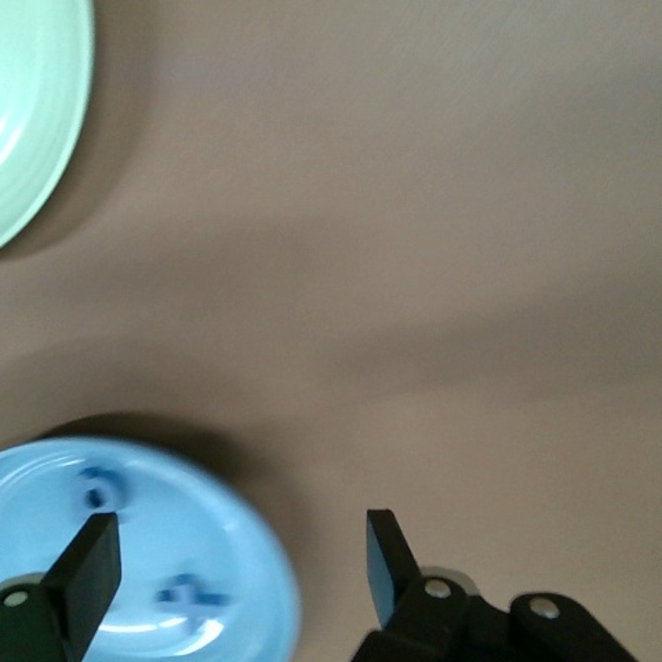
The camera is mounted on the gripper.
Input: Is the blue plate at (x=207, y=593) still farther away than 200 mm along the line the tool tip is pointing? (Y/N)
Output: N
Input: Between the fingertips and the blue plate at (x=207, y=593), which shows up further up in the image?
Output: the fingertips
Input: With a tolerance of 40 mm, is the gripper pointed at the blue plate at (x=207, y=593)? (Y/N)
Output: N
